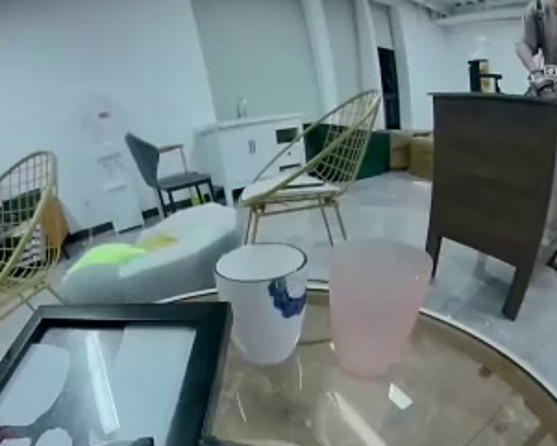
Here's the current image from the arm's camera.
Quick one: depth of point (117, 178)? 2.28m
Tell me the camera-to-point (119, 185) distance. 2.30m
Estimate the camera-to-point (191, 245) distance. 0.92m
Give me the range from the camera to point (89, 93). 2.22m
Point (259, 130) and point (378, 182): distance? 1.43m
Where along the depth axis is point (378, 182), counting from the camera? 3.33m
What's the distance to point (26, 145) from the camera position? 1.94m
